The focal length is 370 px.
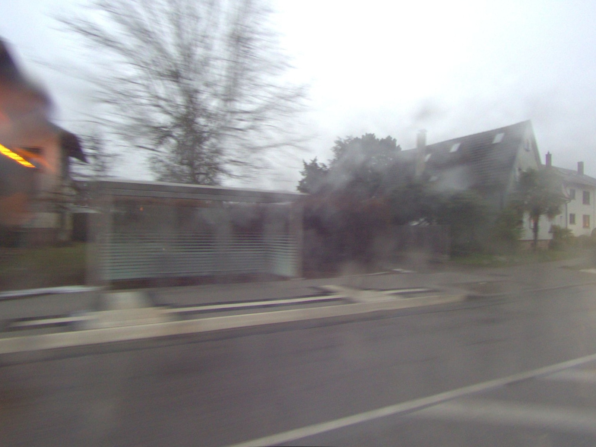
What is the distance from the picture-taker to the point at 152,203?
431 inches

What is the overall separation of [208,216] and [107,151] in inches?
248

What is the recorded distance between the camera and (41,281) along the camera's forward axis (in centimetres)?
940

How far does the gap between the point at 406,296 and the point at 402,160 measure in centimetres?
2916

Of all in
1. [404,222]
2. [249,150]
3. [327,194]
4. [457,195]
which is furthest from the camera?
[404,222]

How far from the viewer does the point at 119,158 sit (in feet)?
49.0

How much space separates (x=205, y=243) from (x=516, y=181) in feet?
70.8

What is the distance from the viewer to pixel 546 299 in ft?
28.7

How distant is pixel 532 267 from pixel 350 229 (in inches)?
319

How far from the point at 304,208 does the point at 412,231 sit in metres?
10.4

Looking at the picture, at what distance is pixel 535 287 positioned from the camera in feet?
35.3

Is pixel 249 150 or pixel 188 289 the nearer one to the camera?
pixel 188 289

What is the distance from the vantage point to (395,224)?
2240 cm

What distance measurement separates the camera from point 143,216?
1056 cm

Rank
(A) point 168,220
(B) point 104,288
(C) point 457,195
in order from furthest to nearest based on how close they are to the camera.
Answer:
(C) point 457,195 → (A) point 168,220 → (B) point 104,288

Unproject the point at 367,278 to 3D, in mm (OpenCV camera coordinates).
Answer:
(2116, 1604, 11163)

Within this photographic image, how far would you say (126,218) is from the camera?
1029 centimetres

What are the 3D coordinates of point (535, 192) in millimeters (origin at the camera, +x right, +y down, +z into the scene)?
(14839, -1872, 23042)

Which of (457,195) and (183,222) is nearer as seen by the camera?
(183,222)

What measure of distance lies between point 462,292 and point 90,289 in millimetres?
9168

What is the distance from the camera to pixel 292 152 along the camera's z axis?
12893 mm

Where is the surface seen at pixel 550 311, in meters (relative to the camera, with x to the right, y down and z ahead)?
(5.09, 1.71, 7.41)
